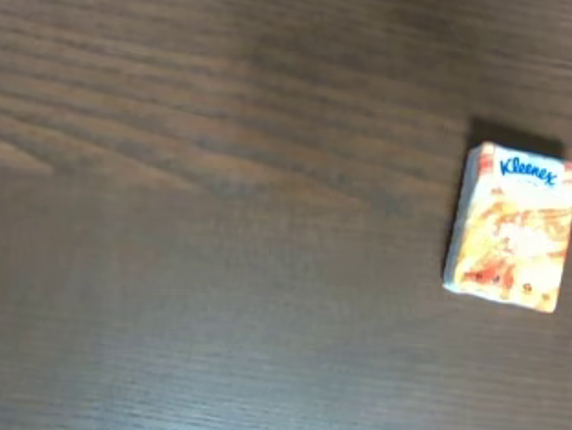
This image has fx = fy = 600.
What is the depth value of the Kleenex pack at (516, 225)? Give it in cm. About 28.5 centimeters.
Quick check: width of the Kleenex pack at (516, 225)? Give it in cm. About 5.6 centimeters.
